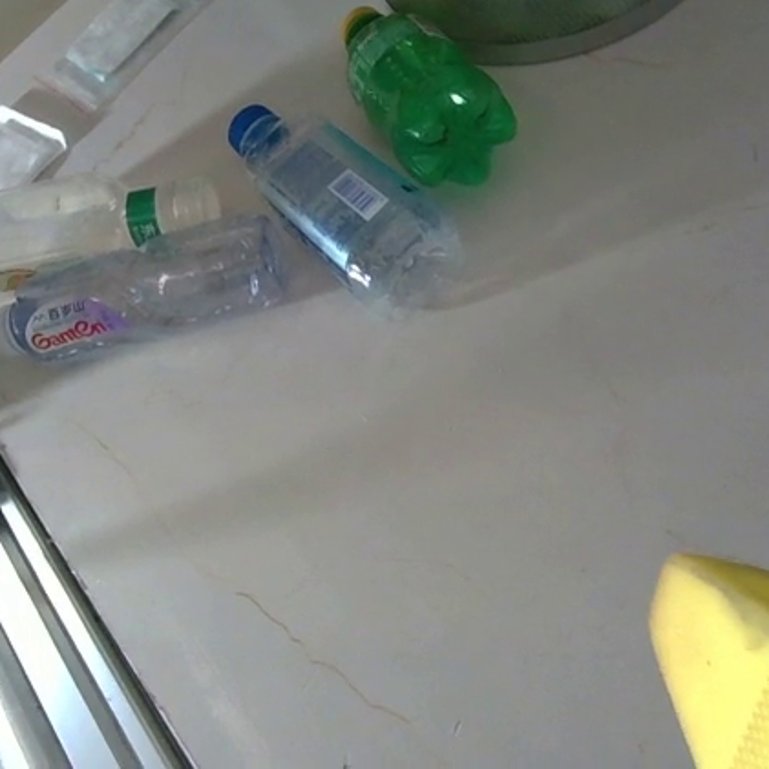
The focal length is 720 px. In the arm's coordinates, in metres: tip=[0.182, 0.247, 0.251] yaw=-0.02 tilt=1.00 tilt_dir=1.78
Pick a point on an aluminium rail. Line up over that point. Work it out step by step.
Aluminium rail: pixel (50, 590)
Going straight down, the gripper lands at: (489, 678)
Offset right in the image ≈ -0.225 m
Offset up in the image ≈ 0.045 m
Image right, in the arm's axes = (cos(yaw), sin(yaw)) = (cos(-0.02), sin(-0.02)) = (1.000, -0.020)
Image up, in the arm's axes = (-sin(yaw), cos(yaw)) = (0.020, 1.000)
Move = offset right × image right + offset up × image up = -0.225 × (1.000, -0.020) + 0.045 × (0.020, 1.000) = (-0.224, 0.050) m
Target = tip + move = (0.182, 0.247) + (-0.224, 0.050) = (-0.042, 0.297) m
Distance to move = √((-0.224)² + 0.050²) = 0.230 m
Lined up before the move (within 0.02 m)? 0.230 ≥ 0.02, so no
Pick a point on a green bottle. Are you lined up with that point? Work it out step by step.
Green bottle: pixel (431, 88)
Going straight down, the gripper lands at: (489, 678)
Offset right in the image ≈ 0.010 m, after correcting for the viewing angle (in raw pixels, the point is left of the landing spot)
Offset up in the image ≈ 0.262 m
Image right, in the arm's axes = (cos(yaw), sin(yaw)) = (cos(-0.02), sin(-0.02)) = (1.000, -0.020)
Image up, in the arm's axes = (-sin(yaw), cos(yaw)) = (0.020, 1.000)
Move = offset right × image right + offset up × image up = 0.010 × (1.000, -0.020) + 0.262 × (0.020, 1.000) = (0.015, 0.262) m
Target = tip + move = (0.182, 0.247) + (0.015, 0.262) = (0.197, 0.509) m
Distance to move = √(0.015² + 0.262²) = 0.262 m
Lined up (within 0.02 m)? 0.262 ≥ 0.02, so no
